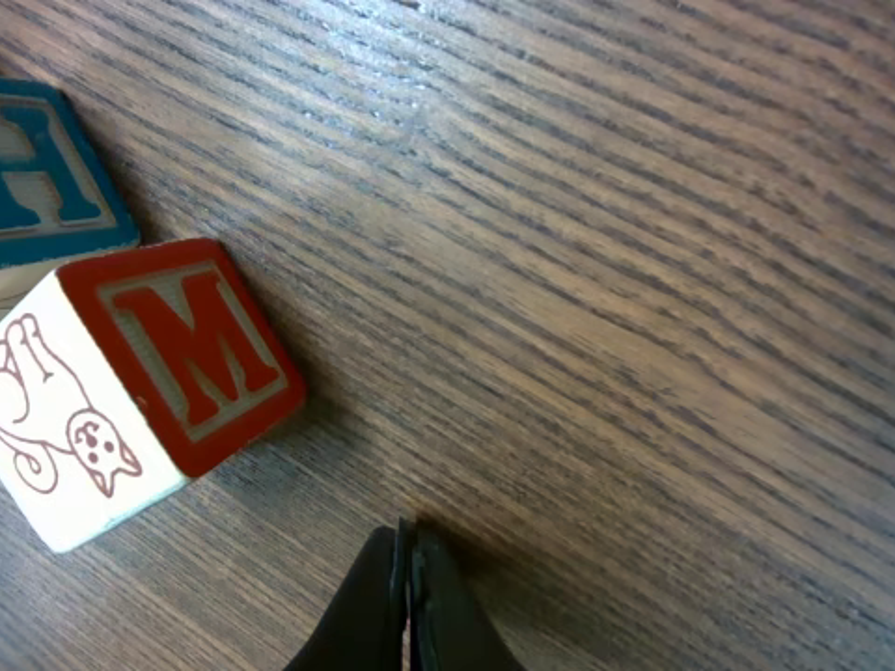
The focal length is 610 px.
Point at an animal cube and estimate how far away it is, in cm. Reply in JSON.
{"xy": [125, 381], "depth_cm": 7.0}
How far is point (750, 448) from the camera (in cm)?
7.4
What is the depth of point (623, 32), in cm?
6.8
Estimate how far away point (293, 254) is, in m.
0.09
